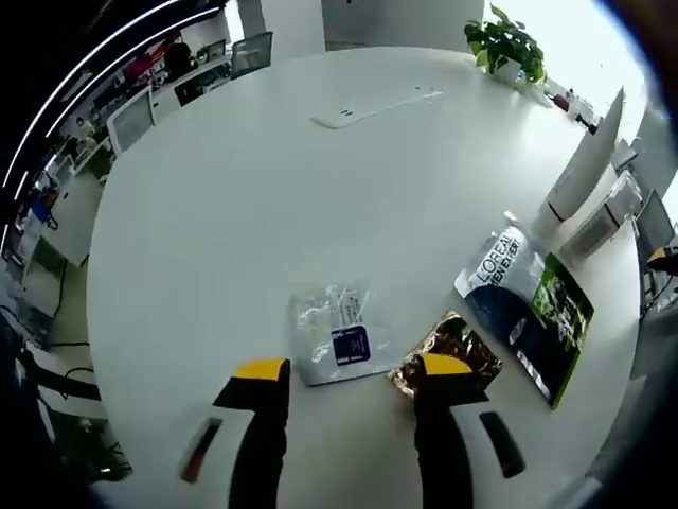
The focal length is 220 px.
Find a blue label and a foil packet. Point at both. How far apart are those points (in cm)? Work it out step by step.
Blue label: at (352, 345), depth: about 13.2 cm
Foil packet: at (450, 338), depth: about 12.8 cm
Difference across the image: about 6.5 cm
Depth difference = 13.2 - 12.8 = 0.4 cm
Total distance = sqrt(difference across the image^2 + depth difference^2) = sqrt(6.5^2 + 0.4^2) = 6.5 cm
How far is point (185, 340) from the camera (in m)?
0.14
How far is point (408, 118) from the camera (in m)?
0.27
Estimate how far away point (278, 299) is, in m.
0.15
